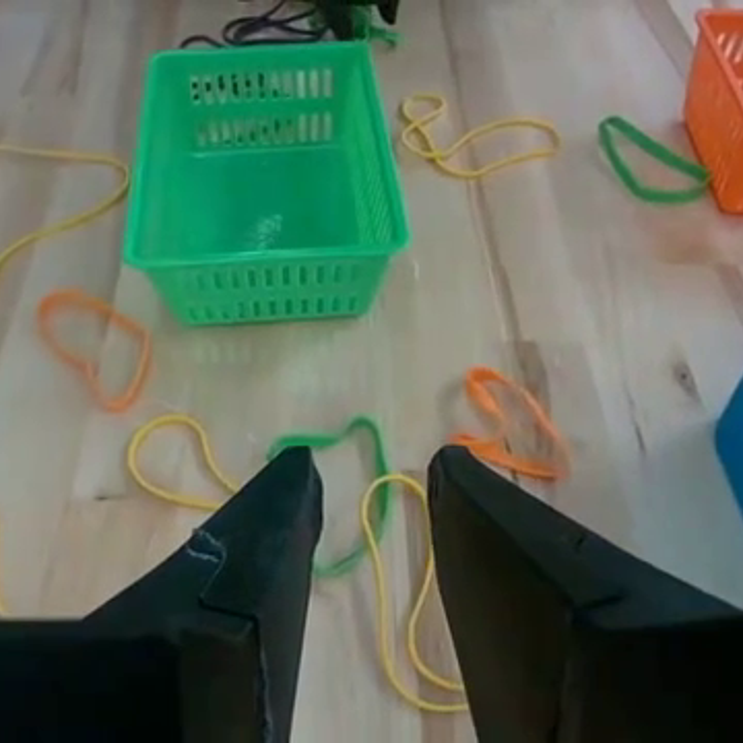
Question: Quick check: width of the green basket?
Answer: Just about 4.4 inches.

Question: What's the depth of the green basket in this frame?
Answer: About 13.7 inches.

